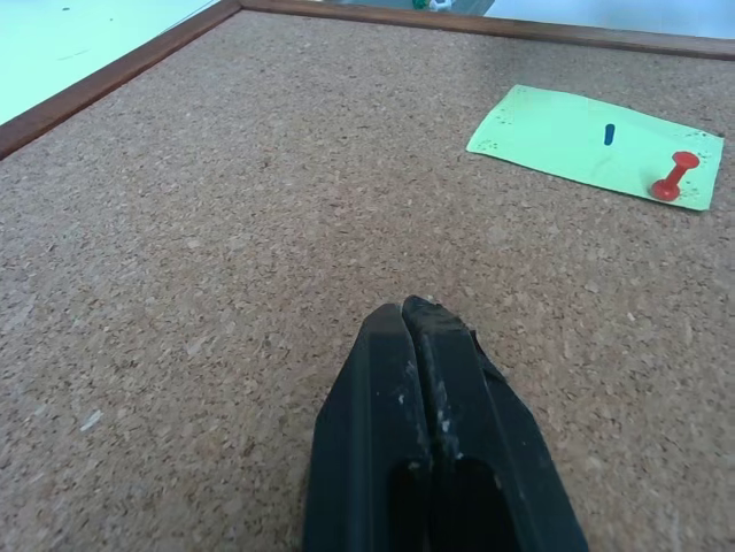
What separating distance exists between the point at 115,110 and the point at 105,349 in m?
0.125

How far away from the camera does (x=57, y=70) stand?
0.803ft

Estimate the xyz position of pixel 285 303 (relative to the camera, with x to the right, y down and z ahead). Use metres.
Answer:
(-0.022, 0.007, 0.114)

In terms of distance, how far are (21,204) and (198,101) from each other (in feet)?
0.255

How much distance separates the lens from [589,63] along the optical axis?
197mm

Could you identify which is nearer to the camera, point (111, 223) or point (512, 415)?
point (512, 415)

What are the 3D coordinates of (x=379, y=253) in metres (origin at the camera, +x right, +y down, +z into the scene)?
(0.002, -0.006, 0.124)

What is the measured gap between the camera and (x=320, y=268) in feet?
0.399

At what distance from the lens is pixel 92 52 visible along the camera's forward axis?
0.860 ft

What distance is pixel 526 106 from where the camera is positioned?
174 mm

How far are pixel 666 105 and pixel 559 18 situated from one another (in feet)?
0.391

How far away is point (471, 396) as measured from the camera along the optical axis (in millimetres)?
65

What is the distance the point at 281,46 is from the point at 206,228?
5.29 inches

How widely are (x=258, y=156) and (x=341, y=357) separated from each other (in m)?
0.087

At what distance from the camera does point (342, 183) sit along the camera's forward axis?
14.5 centimetres

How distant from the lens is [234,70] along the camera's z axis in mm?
207

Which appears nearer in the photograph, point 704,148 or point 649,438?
point 649,438

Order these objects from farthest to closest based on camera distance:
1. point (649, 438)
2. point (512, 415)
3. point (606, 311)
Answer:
point (606, 311), point (649, 438), point (512, 415)

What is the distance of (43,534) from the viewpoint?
0.082 metres

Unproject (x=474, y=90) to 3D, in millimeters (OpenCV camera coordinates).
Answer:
(43, -77, 184)

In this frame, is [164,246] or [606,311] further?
[164,246]

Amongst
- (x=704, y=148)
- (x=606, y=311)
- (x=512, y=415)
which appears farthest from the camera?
(x=704, y=148)

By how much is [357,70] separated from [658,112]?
123 millimetres
